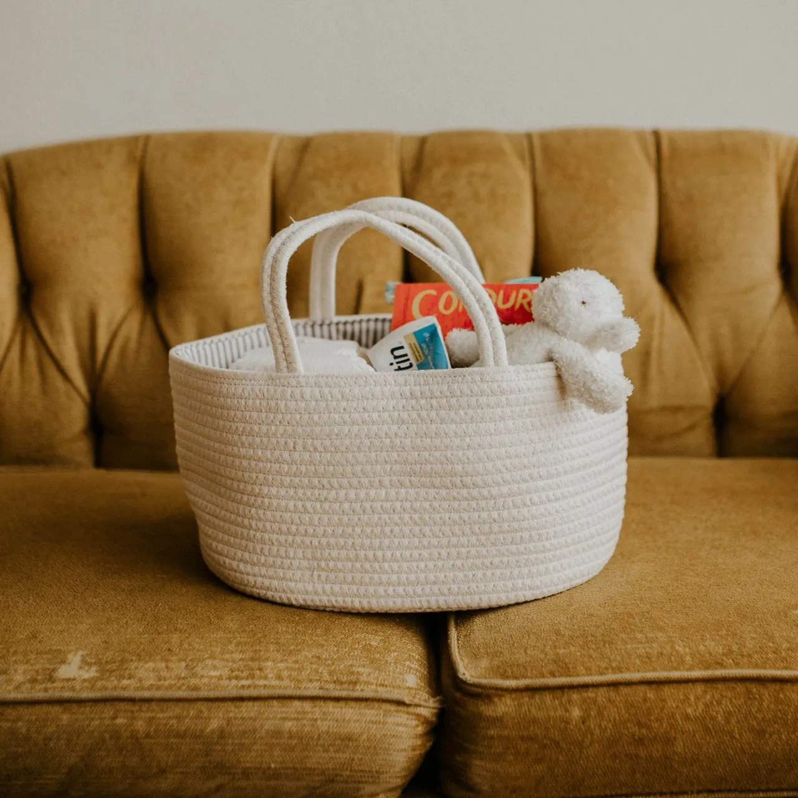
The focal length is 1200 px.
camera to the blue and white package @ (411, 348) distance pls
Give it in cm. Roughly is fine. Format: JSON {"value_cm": 98}
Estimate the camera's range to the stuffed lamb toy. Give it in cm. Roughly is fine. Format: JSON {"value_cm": 93}
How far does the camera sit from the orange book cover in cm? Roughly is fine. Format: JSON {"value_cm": 106}
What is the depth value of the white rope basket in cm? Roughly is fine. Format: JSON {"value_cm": 88}
